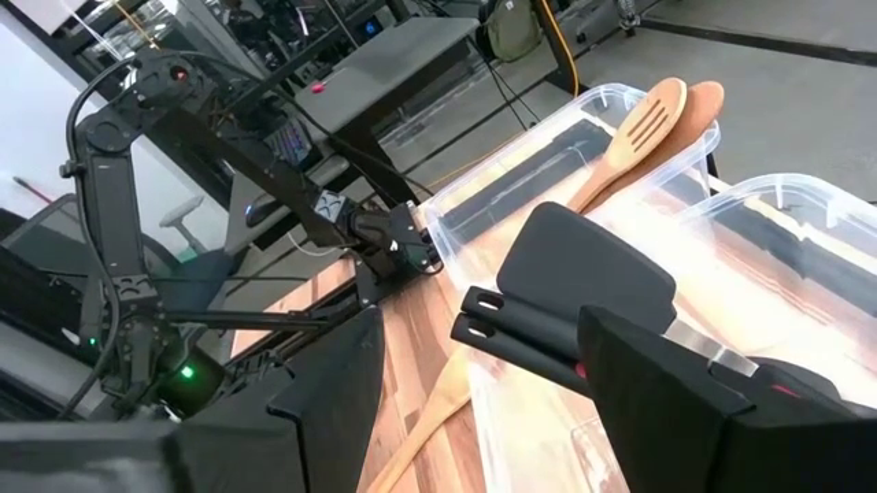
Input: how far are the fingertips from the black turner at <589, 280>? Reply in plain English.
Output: 22.7 cm, roughly.
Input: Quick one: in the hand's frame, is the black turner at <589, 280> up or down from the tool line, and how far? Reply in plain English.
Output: Shift 7.8 cm down.
